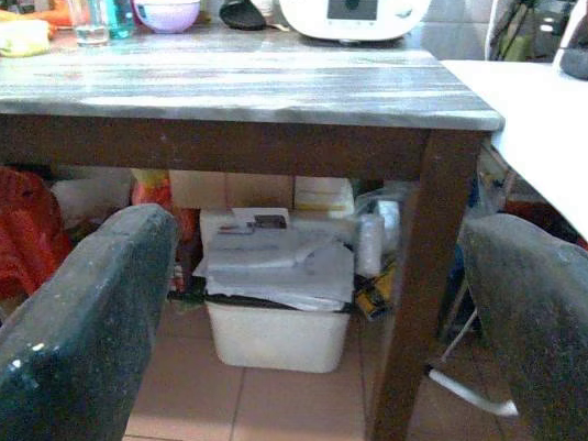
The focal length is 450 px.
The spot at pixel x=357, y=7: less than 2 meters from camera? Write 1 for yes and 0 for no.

1

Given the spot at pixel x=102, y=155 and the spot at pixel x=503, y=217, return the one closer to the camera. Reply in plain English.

The spot at pixel x=503, y=217 sits closer.

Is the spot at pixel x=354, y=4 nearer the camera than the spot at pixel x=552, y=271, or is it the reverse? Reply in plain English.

That would be the spot at pixel x=552, y=271.

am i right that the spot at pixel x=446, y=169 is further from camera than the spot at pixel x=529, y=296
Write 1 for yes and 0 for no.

1

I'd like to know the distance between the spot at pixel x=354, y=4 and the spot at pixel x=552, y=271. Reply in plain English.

Estimated: 0.792 meters.

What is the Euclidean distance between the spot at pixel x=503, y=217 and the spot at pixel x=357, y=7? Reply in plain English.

approx 0.764 meters

